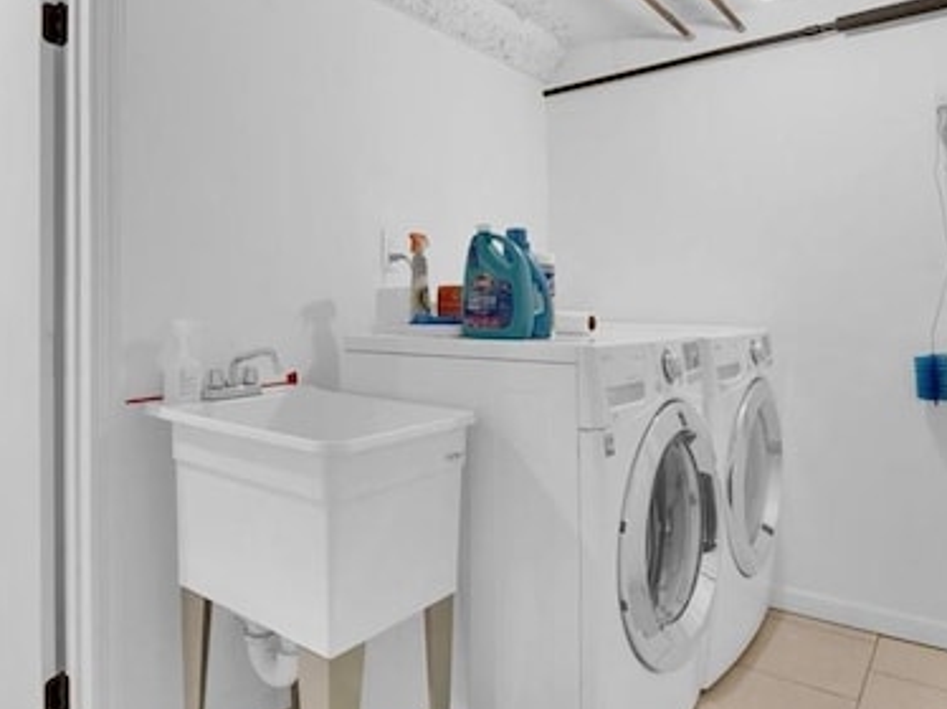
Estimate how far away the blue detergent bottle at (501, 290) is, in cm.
169.9
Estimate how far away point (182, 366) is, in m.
1.664
